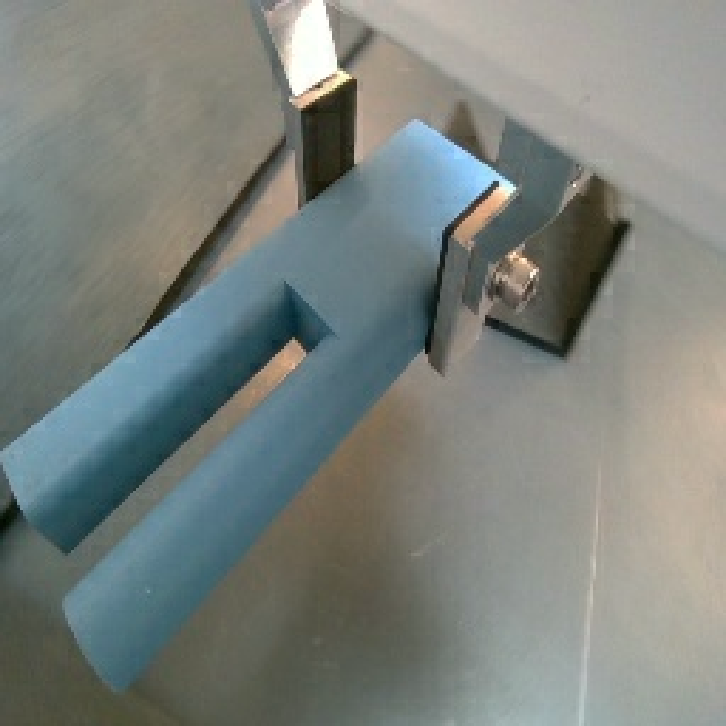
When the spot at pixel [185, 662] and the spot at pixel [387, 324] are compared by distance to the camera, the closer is the spot at pixel [387, 324].
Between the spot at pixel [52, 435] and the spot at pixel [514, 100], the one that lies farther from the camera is the spot at pixel [52, 435].
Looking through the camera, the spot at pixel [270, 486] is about 4.1 inches away.
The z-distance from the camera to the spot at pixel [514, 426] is 9.3 inches.
